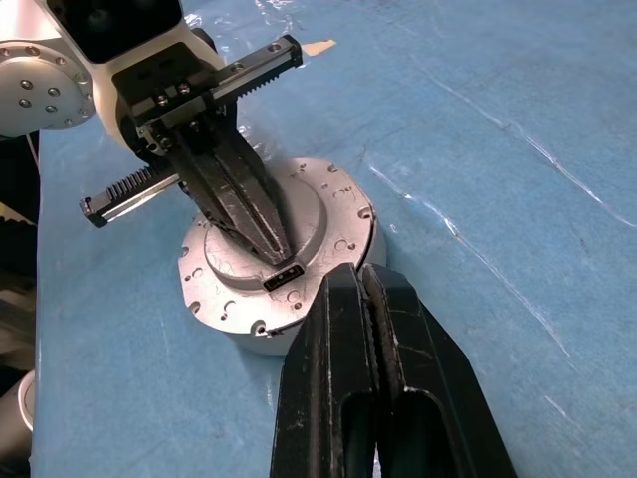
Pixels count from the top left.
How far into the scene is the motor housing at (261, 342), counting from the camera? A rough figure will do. Around 15 cm.
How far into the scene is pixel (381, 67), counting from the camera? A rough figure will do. Around 28 cm.
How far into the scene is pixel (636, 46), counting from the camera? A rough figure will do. Around 21 cm.
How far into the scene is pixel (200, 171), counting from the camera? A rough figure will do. Around 16 cm.
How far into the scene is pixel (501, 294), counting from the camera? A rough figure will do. Around 16 cm.
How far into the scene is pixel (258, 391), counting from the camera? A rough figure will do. Around 17 cm.
